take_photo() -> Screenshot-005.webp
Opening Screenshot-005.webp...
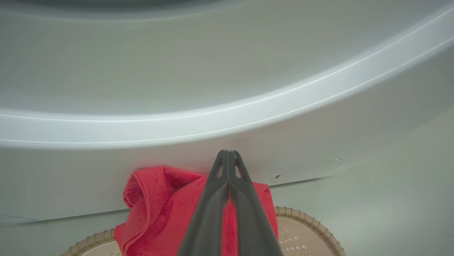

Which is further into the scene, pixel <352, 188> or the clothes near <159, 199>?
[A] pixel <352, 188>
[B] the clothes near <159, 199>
A
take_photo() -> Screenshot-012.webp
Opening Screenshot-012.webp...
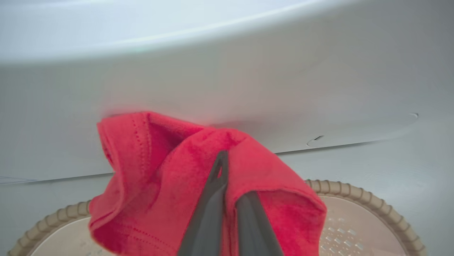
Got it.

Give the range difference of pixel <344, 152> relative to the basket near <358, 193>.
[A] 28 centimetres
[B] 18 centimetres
B
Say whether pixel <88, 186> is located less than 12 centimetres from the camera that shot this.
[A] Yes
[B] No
B
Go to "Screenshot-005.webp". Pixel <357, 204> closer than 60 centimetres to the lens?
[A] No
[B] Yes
B
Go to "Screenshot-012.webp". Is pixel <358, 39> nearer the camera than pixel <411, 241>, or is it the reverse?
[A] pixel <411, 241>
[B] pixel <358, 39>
B
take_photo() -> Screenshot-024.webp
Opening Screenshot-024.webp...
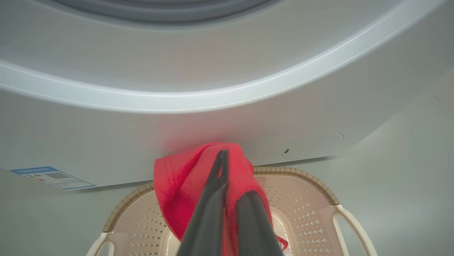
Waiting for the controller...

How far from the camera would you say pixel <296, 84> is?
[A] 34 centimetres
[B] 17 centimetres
B
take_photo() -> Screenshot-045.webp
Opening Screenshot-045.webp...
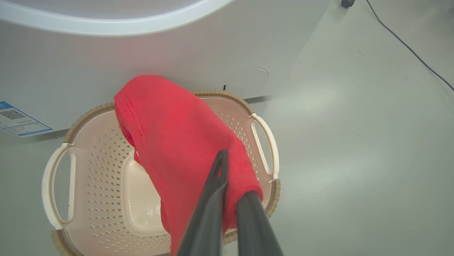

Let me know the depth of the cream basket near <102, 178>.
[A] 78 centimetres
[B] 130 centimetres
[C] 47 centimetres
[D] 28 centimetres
D
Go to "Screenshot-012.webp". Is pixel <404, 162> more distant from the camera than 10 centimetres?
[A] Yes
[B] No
A
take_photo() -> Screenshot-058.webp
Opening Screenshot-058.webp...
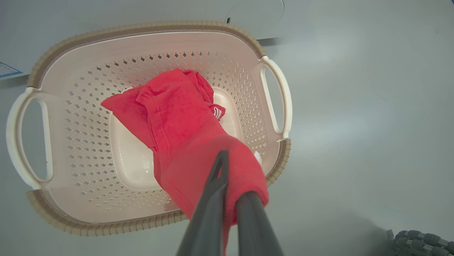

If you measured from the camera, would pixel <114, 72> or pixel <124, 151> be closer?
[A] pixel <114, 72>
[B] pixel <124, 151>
A
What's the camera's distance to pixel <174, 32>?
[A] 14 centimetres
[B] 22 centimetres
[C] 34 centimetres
B
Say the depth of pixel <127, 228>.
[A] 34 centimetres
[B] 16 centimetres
B
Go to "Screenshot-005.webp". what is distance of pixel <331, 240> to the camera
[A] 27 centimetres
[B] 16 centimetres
B
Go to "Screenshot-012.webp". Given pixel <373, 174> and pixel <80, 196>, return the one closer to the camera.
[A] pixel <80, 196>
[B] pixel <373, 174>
A
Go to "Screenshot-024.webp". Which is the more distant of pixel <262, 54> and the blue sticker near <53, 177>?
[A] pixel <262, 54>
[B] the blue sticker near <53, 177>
B
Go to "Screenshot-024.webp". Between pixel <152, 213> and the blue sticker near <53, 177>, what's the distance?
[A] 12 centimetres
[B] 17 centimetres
B
